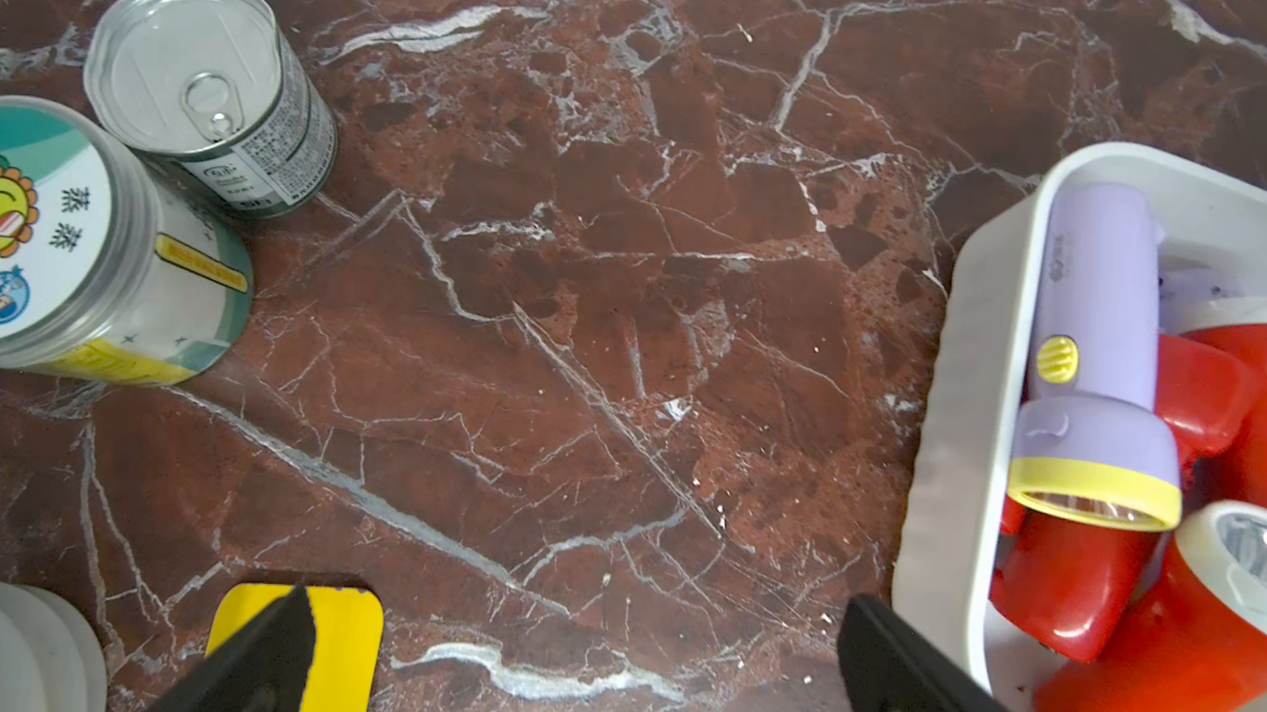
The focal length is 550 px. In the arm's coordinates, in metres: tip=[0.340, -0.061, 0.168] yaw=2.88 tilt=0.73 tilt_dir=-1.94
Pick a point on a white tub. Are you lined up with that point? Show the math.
White tub: at (1218, 225)
Where the gripper would land if lowered straight down: (543, 526)
Offset right in the picture ≈ 0.309 m
Offset up in the picture ≈ 0.123 m
Picture right, in the arm's axes = (cos(yaw), sin(yaw)) = (cos(2.88), sin(2.88)) = (-0.966, 0.259)
Picture up, in the arm's axes = (-sin(yaw), cos(yaw)) = (-0.259, -0.966)
Move = offset right × picture right + offset up × picture up = 0.309 × (-0.966, 0.259) + 0.123 × (-0.259, -0.966) = (-0.330, -0.039) m
Target = tip + move = (0.340, -0.061) + (-0.330, -0.039) = (0.010, -0.100) m
Length of the move = √((-0.330)² + (-0.039)²) = 0.332 m
Lined up (within 0.02 m)? 0.332 ≥ 0.02, so no
